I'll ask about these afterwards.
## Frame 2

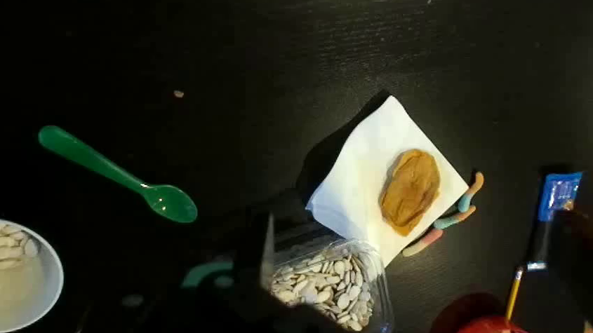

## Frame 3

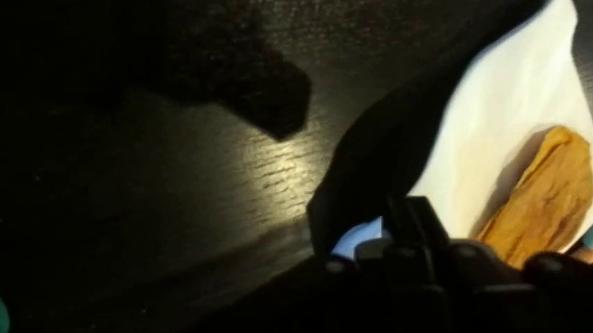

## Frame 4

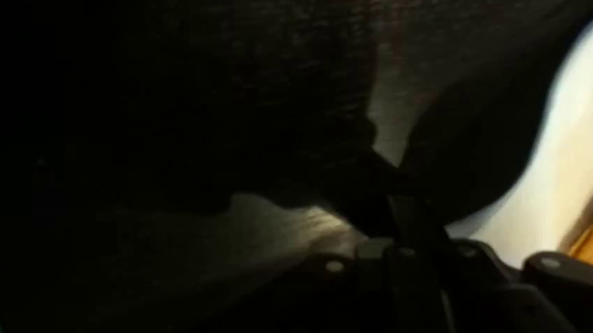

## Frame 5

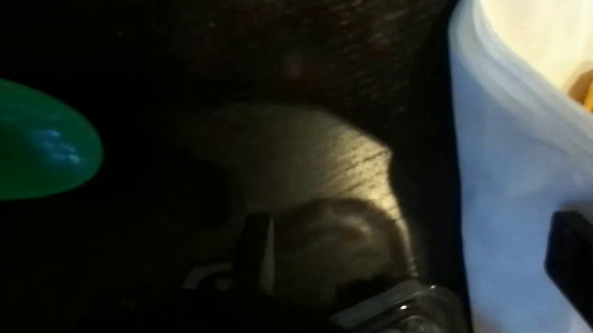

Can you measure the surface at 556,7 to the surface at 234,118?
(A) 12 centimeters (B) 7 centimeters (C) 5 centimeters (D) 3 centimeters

A

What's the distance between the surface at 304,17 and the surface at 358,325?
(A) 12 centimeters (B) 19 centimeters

A

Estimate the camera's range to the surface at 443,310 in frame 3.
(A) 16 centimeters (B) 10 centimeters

B

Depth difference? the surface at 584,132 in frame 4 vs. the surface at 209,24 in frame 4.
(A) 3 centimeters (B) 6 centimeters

B

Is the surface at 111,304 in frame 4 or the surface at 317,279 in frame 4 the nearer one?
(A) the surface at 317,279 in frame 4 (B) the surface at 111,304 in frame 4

A

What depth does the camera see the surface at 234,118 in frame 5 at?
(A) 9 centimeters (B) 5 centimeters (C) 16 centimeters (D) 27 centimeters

C

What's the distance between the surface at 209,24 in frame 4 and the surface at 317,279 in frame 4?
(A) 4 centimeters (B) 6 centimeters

B

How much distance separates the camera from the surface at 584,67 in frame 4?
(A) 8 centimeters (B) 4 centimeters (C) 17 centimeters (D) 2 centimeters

C

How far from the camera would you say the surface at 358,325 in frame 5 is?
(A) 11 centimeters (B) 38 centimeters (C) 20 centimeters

C

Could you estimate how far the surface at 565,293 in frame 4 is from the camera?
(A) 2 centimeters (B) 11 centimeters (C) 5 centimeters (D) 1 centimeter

B

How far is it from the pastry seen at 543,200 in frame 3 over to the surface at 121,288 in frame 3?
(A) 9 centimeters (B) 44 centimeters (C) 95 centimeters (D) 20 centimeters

D

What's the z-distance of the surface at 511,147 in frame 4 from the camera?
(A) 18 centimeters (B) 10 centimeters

A

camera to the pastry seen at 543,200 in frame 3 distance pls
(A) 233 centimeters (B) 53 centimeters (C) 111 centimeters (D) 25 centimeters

D

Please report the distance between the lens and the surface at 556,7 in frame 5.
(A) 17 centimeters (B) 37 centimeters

A

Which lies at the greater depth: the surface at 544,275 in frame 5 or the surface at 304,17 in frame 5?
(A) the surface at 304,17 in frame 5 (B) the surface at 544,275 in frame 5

B

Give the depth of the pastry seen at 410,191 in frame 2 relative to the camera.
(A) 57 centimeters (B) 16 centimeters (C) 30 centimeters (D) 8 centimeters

A

